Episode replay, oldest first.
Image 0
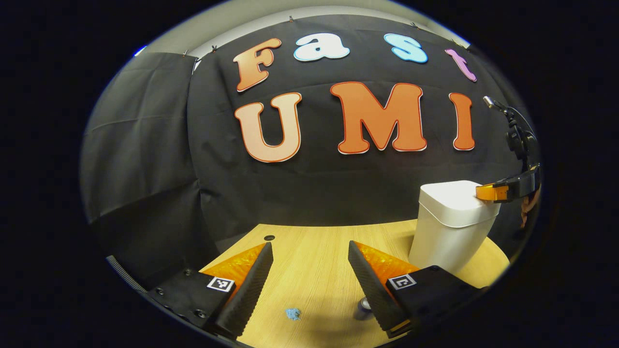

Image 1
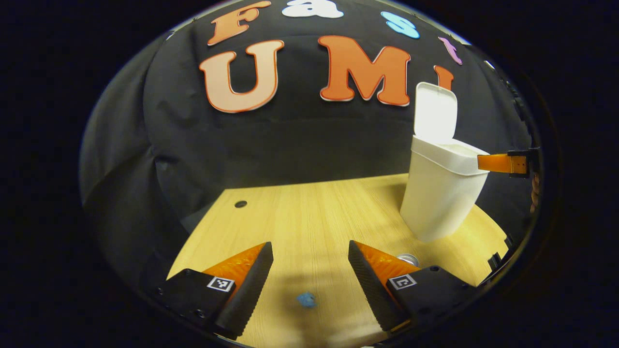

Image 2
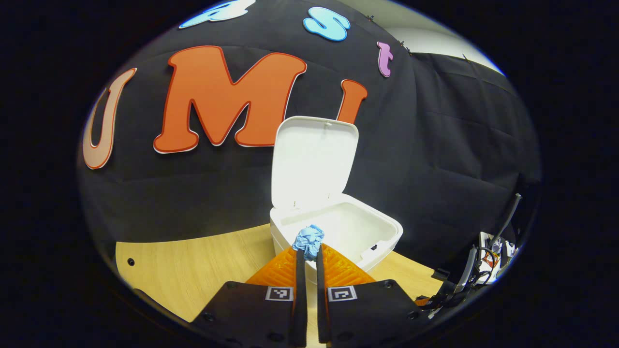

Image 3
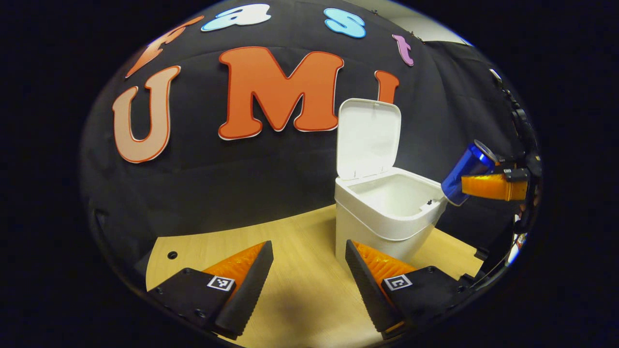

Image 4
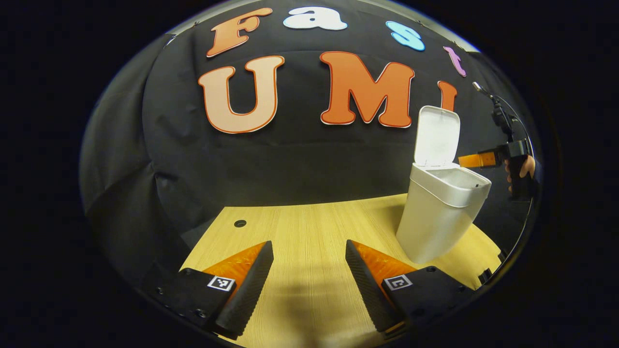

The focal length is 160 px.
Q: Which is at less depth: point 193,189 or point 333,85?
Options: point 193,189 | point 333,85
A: point 333,85
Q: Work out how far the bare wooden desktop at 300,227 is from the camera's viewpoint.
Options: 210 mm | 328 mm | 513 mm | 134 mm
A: 513 mm
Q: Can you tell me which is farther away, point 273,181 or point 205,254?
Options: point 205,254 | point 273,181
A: point 273,181
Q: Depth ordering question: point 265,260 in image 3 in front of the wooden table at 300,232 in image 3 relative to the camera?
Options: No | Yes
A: Yes
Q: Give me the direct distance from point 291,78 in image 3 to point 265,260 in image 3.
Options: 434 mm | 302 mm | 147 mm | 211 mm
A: 434 mm
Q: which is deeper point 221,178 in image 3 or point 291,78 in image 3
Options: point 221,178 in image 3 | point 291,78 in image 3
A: point 221,178 in image 3
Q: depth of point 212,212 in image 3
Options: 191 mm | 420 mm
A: 420 mm
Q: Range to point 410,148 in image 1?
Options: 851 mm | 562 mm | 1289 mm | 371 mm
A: 562 mm
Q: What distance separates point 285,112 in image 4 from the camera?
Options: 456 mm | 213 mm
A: 456 mm
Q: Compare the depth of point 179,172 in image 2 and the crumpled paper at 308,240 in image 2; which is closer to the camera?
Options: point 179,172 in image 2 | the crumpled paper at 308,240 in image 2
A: the crumpled paper at 308,240 in image 2
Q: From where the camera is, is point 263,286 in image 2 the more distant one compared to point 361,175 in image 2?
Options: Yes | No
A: No
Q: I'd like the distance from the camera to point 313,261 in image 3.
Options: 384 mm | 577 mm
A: 384 mm
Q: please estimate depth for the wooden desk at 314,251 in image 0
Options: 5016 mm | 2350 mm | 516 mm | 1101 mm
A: 516 mm
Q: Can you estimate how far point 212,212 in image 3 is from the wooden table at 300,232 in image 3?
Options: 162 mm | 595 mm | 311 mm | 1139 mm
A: 311 mm
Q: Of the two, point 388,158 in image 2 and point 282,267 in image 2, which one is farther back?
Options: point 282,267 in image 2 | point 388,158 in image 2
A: point 388,158 in image 2
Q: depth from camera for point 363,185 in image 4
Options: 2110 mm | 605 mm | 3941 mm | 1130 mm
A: 605 mm
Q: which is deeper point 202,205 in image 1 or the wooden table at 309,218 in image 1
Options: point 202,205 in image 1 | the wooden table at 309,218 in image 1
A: point 202,205 in image 1
